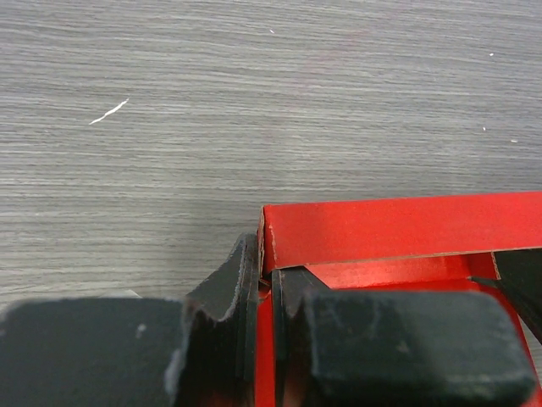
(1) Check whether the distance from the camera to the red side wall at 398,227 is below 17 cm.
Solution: yes
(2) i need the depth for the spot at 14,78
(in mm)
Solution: 188 mm
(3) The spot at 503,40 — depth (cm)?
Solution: 23.3 cm
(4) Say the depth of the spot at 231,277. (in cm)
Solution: 9.6 cm
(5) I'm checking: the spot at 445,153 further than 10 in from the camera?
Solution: no
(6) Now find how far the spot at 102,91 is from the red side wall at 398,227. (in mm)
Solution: 180 mm
